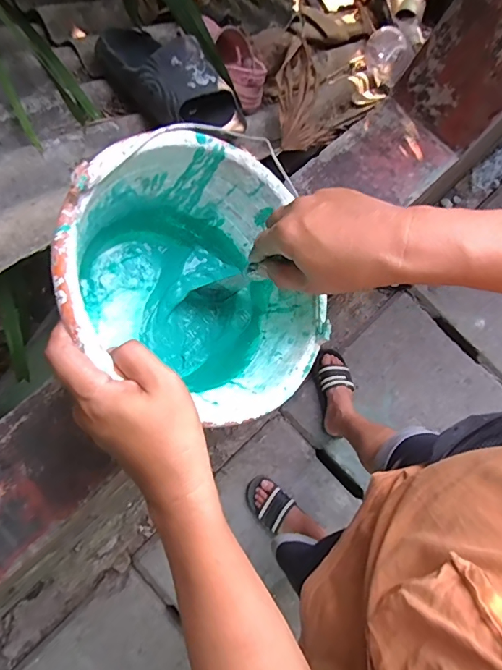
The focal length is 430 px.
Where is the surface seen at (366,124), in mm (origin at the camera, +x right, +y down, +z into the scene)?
(165, -302, 615)

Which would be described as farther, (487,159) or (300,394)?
(487,159)

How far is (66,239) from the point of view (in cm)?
29.5

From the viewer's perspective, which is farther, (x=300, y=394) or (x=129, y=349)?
(x=300, y=394)

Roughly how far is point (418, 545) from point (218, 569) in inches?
7.04

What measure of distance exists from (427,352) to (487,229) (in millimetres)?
1230

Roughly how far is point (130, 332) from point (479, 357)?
1.350 metres

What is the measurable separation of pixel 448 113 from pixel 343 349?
87.8 centimetres

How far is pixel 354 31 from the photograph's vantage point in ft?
2.832

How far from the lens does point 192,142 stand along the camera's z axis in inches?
14.38

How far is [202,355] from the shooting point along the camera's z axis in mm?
495

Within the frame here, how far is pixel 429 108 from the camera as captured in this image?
609 mm

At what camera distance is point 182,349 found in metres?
0.488

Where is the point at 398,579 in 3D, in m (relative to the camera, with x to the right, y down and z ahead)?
(0.122, 0.203, 0.356)

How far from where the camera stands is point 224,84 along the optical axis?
1.781 feet

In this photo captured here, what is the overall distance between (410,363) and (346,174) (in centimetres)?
96.7

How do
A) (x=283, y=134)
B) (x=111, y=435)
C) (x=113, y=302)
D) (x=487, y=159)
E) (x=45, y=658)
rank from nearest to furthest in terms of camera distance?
(x=111, y=435)
(x=113, y=302)
(x=283, y=134)
(x=45, y=658)
(x=487, y=159)

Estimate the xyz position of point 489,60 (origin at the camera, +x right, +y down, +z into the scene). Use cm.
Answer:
(30.4, -35.0, 54.8)

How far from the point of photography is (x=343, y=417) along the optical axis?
1204 millimetres

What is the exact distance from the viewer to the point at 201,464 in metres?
0.290

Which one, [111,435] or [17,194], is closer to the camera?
[111,435]

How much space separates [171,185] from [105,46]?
0.290 meters

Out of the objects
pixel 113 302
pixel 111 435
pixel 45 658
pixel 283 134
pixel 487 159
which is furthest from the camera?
pixel 487 159
